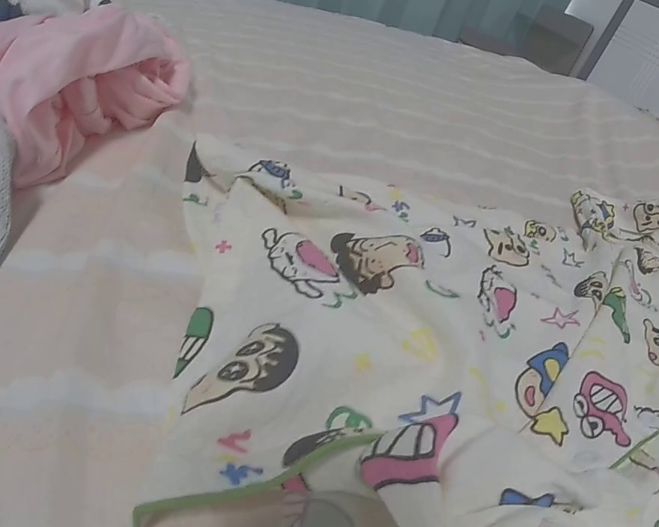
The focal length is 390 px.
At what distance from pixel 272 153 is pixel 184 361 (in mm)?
205

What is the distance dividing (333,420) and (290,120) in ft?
1.022

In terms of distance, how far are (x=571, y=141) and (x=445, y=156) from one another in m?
0.347

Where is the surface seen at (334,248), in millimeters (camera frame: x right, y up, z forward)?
(3, 9, 229)

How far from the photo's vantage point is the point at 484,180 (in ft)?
1.254

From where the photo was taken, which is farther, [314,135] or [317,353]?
[314,135]

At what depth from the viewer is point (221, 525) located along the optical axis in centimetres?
11.8

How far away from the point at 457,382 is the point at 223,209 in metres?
0.159

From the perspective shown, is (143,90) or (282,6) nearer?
(143,90)

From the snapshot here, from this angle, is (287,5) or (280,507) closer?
(280,507)

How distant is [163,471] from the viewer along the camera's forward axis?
12.2 centimetres

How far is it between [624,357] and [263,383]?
0.227 m

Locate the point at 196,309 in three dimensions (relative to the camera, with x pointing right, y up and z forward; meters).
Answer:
(-0.062, -0.020, 0.182)

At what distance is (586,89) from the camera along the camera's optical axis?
2.390ft

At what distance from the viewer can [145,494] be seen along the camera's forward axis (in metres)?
0.122

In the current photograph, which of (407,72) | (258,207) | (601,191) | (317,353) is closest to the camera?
(317,353)

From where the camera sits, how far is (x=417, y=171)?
0.356 meters

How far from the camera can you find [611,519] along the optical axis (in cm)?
11.8

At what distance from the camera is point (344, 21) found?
0.919 metres

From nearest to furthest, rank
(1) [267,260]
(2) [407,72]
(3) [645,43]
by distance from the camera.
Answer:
(1) [267,260] → (2) [407,72] → (3) [645,43]

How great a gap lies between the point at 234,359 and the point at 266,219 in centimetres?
9.4

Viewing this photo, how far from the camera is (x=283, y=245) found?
207 millimetres

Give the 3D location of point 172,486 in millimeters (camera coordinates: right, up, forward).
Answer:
(-58, -72, 119)
